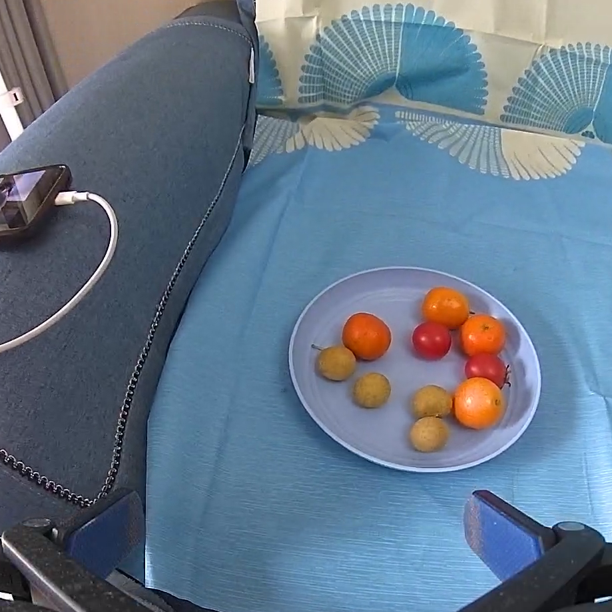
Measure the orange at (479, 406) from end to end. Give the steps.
Real size: about 3.6 cm
Opposite edges: (479, 377), (479, 428)
Apparent size = 428 - 377 = 51 px
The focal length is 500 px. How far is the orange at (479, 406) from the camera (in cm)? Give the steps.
Depth = focal length * real size / apparent size = 500 * 3.6 / 51 = 35.3 cm
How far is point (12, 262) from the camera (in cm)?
25.8
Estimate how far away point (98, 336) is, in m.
0.299
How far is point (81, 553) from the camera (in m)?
0.098
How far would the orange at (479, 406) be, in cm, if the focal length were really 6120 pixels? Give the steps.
Depth = focal length * real size / apparent size = 6120 * 3.6 / 51 = 432.0 cm
